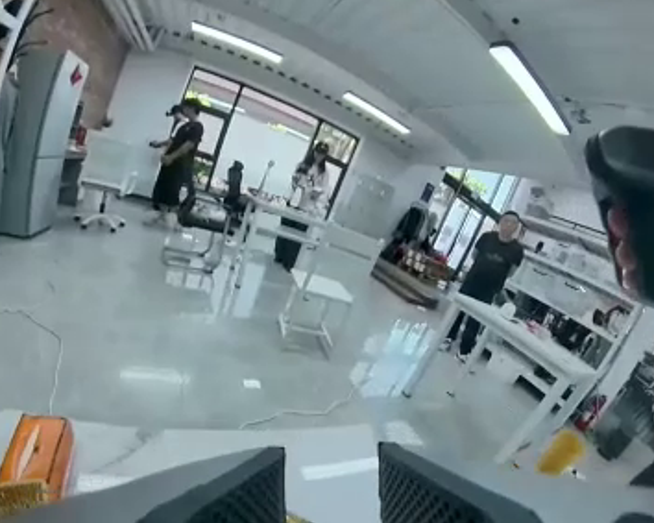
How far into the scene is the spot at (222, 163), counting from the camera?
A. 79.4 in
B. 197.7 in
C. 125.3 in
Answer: B
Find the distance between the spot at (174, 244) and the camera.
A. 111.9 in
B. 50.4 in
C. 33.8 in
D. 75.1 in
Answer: A
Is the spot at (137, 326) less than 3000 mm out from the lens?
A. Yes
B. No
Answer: A
